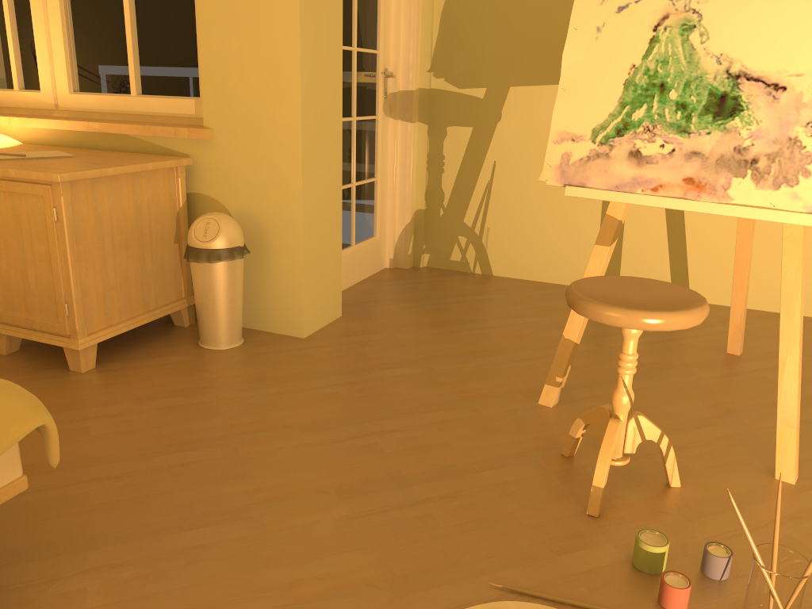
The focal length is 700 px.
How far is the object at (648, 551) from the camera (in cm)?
160.0
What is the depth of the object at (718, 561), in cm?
158.6
